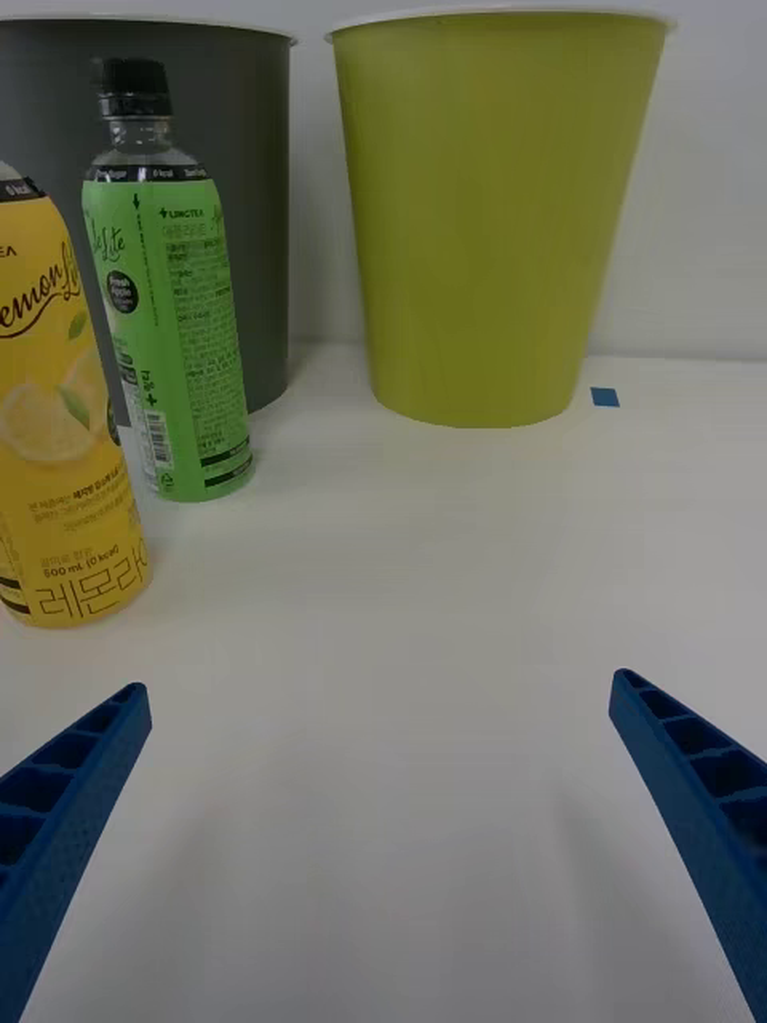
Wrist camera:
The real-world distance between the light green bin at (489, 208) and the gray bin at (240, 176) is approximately 15 centimetres.
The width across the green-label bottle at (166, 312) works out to 6 centimetres.
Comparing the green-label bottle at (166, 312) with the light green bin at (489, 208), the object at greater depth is the light green bin.
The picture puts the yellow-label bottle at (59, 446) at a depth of 23 centimetres.
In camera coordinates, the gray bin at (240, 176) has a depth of 37 centimetres.
